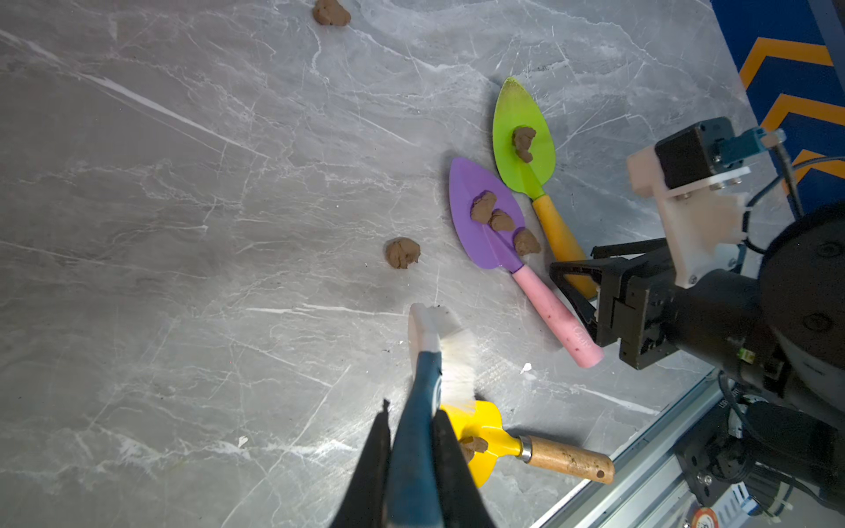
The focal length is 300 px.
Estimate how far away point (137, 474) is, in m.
0.204
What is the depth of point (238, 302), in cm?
22.8
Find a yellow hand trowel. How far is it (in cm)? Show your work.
Location: (517, 111)
Edges: (504, 83), (554, 256)
Size in pixels = √((554 − 504)² + (256 − 83)²) = 180 px
True size ≈ 16.7 cm
Depth = focal length × true size ÷ size in pixels = 300 × 16.7 ÷ 180 = 27.8 cm
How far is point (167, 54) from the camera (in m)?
0.229
